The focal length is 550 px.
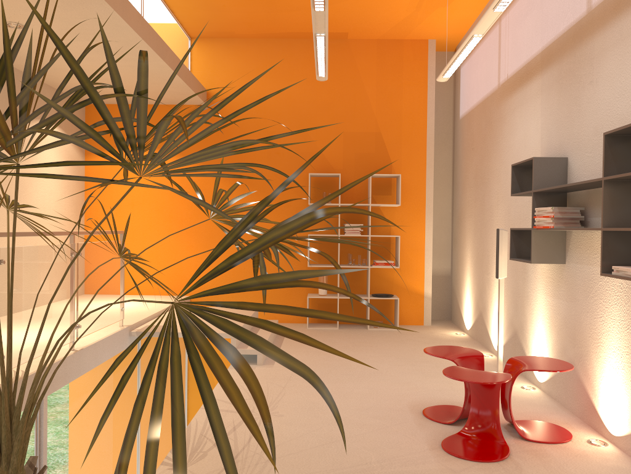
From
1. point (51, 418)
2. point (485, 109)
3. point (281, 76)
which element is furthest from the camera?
point (281, 76)

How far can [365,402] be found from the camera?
4.10 m

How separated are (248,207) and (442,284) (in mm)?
5272

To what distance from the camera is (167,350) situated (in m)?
1.25

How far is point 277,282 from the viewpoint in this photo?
48.1 inches

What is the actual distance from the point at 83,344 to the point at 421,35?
18.2 feet

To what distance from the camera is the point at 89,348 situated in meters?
4.31

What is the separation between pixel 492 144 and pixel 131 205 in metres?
4.73

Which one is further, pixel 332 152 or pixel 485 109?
pixel 332 152

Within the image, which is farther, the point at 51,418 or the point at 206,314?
the point at 51,418

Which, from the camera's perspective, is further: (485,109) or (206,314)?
(485,109)

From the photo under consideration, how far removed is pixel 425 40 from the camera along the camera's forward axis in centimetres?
735

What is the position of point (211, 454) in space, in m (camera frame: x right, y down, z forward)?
(-0.60, 1.24, 3.12)

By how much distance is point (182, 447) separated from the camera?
3.35ft

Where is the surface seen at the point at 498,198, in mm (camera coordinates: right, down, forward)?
(1897, -398, 5654)

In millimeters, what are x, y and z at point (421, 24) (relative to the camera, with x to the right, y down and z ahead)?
(1325, -2646, 6811)

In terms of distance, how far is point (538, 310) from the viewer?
4.56 m

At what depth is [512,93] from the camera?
5261mm

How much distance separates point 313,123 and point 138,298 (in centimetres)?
329

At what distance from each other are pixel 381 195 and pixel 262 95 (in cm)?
210

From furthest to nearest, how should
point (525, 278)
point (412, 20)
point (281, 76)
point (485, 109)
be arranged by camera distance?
point (281, 76)
point (412, 20)
point (485, 109)
point (525, 278)

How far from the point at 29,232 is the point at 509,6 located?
4.76 m

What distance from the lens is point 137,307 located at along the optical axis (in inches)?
250
